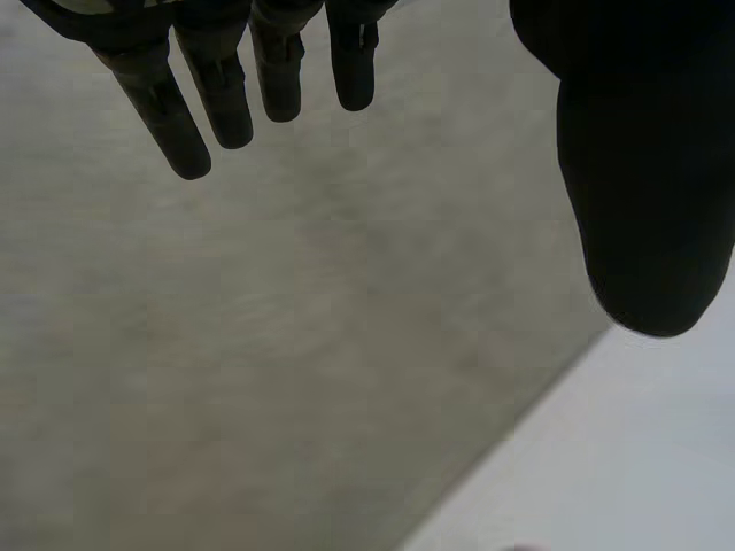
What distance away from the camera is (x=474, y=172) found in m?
0.645

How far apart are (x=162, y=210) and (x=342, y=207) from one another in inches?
8.67

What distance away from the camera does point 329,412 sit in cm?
55.2

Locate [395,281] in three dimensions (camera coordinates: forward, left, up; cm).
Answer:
(59.5, -3.6, -0.3)

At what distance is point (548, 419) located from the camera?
0.559 metres

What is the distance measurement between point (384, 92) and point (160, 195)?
0.329 meters

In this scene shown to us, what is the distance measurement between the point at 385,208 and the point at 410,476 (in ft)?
1.141

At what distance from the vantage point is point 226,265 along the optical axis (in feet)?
1.794

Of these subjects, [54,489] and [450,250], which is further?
[450,250]

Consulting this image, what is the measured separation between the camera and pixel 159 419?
0.506 metres

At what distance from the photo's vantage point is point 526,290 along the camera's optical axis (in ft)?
2.097

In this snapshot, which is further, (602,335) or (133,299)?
(602,335)

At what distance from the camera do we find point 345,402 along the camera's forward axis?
21.97 inches

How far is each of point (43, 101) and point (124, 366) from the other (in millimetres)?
326

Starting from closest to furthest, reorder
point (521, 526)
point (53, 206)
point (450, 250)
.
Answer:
point (521, 526) < point (53, 206) < point (450, 250)

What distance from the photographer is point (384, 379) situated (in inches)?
22.57

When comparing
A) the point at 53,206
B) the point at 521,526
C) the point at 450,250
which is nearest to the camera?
the point at 521,526

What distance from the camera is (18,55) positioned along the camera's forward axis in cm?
52.5

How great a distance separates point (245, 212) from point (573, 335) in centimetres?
48.6

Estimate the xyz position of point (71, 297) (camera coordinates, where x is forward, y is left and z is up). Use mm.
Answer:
(502, 333, -21)

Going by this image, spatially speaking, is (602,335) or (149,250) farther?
(602,335)

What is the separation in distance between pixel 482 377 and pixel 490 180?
0.279m

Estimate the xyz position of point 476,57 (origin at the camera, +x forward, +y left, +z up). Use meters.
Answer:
(0.673, -0.161, 0.333)
